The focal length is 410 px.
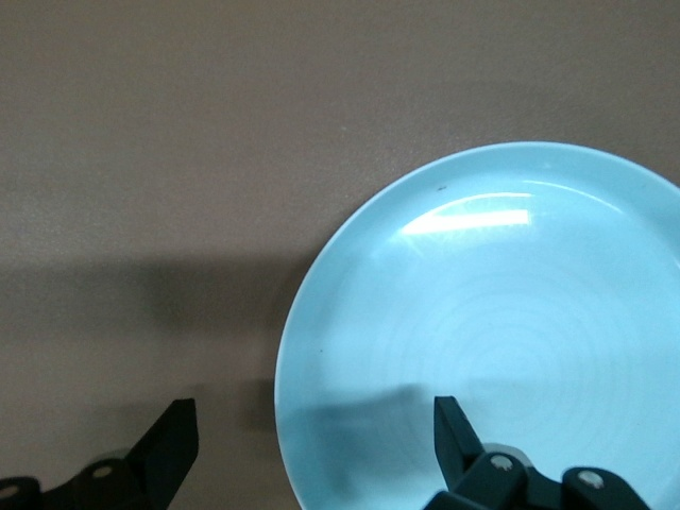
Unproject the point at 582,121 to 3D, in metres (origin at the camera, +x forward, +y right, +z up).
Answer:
(0.161, 0.095, 0.053)

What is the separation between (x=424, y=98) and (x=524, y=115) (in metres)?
0.040

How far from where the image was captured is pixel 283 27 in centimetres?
15.8

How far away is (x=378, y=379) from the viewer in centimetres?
16.1

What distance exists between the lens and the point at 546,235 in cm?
15.8

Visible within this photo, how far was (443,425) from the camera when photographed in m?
0.134

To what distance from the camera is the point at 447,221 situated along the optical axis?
0.157 m

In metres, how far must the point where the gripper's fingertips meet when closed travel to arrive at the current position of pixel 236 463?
0.040

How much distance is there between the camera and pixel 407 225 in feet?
0.514

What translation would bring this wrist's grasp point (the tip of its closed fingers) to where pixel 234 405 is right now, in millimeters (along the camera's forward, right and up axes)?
(1, -33, 0)

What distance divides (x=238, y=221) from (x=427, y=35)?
10.3 cm

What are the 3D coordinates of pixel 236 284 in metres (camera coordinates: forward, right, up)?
(0.163, -0.042, -0.011)

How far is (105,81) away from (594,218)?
0.642 ft

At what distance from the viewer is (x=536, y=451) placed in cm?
16.2

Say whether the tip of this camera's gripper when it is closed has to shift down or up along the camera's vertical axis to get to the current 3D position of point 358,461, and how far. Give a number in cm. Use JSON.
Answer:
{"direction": "down", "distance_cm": 2.2}

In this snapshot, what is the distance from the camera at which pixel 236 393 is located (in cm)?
16.4

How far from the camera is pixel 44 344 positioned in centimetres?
16.2

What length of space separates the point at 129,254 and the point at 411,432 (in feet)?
0.435

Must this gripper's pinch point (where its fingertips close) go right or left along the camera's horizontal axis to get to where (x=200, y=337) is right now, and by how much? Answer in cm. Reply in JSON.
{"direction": "left", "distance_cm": 4.6}

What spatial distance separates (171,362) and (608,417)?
0.175 meters

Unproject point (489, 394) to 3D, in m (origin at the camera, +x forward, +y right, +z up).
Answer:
(0.162, 0.058, -0.055)

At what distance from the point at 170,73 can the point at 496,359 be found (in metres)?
0.170
